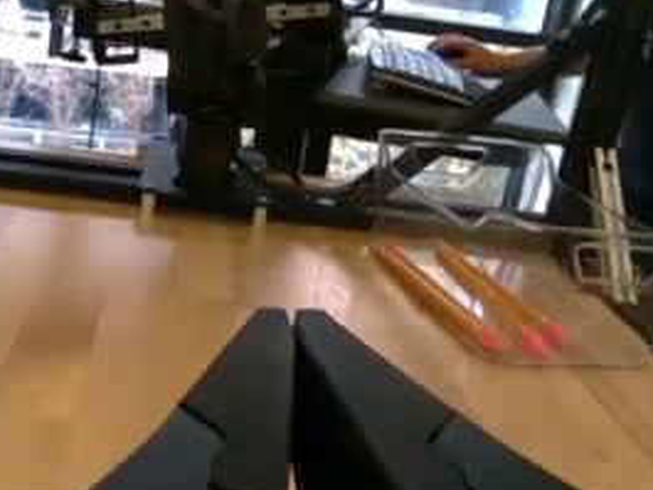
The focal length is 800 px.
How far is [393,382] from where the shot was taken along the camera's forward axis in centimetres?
8.1

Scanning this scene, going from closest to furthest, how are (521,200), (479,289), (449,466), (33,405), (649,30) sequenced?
(449,466) < (33,405) < (479,289) < (649,30) < (521,200)

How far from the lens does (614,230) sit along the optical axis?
75.6cm

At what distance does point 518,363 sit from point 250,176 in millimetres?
351

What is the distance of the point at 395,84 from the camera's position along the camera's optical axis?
116.0 cm

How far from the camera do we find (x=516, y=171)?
34.08 inches

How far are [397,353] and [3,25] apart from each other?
118.53 inches

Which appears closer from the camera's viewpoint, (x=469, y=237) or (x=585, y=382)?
(x=585, y=382)

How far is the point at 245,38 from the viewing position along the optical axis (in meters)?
0.562

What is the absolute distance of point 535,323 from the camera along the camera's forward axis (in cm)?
62.4

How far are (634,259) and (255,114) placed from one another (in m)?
0.367

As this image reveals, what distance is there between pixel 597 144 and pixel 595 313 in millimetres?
213

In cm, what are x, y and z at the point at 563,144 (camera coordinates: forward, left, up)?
(84.6, -23.6, 10.4)

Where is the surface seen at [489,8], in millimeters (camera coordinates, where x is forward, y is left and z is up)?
(3545, -693, 1031)

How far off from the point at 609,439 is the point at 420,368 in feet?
0.378

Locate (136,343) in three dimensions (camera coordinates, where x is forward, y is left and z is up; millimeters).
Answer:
(490, 119, -61)

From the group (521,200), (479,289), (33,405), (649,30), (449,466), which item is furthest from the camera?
(521,200)

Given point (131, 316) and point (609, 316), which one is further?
point (609, 316)

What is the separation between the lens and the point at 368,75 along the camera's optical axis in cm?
121.2

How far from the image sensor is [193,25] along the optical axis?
0.549 meters

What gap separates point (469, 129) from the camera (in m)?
0.803

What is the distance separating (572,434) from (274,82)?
78.6 cm

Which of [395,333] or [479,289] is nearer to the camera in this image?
[395,333]
